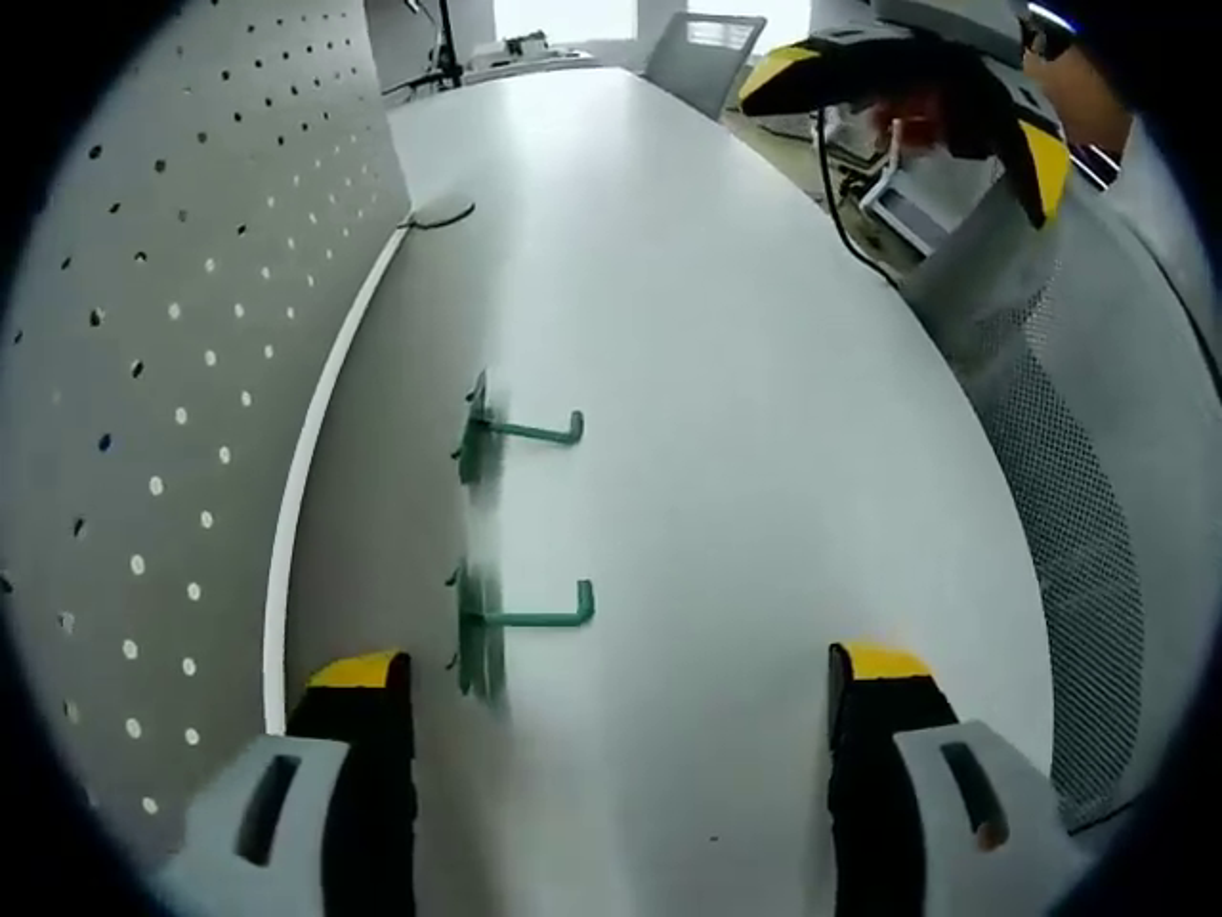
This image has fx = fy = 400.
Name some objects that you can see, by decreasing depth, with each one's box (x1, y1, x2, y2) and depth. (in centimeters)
green pegboard hook: [451, 373, 584, 483]; 14.5 cm
green pegboard hook: [447, 562, 596, 697]; 11.5 cm

